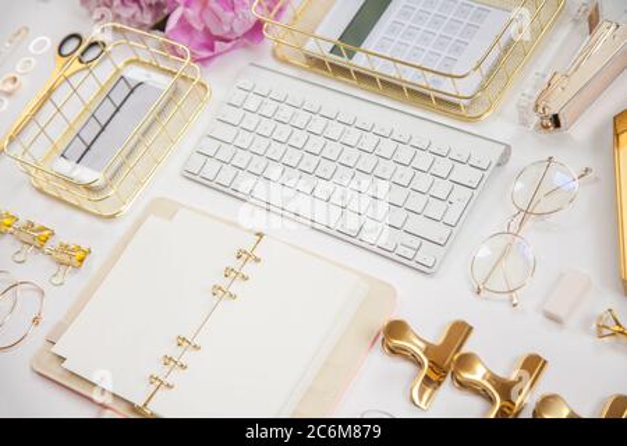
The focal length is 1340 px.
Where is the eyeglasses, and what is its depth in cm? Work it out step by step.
Pixel: (509, 244)
Endpoints: (481, 294), (560, 163)
Apparent size = √((560 − 481)² + (294 − 163)²) = 153 px
True size ≈ 12.8 cm
Distance = focal length × true size ÷ apparent size = 1340 × 12.8 ÷ 153 = 112.1 cm
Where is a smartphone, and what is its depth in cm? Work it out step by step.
Pixel: (112, 127)
Endpoints: (71, 179), (153, 73)
Apparent size = √((153 − 71)² + (179 − 73)²) = 134 px
True size ≈ 12.6 cm
Distance = focal length × true size ÷ apparent size = 1340 × 12.6 ÷ 134 = 126.0 cm
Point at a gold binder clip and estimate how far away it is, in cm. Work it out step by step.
Pixel: (499, 385)
Endpoints: (453, 375), (532, 388)
Apparent size = √((532 − 453)² + (388 − 375)²) = 80 px
True size ≈ 6.3 cm
Distance = focal length × true size ÷ apparent size = 1340 × 6.3 ÷ 80 = 105.5 cm
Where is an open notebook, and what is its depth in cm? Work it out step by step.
Pixel: (218, 322)
Endpoints: (64, 328), (388, 314)
Apparent size = √((388 − 64)² + (328 − 314)²) = 324 px
True size ≈ 27.1 cm
Distance = focal length × true size ÷ apparent size = 1340 × 27.1 ÷ 324 = 112.1 cm
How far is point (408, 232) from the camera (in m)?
1.137
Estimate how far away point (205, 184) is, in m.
1.224
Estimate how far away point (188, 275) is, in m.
1.152
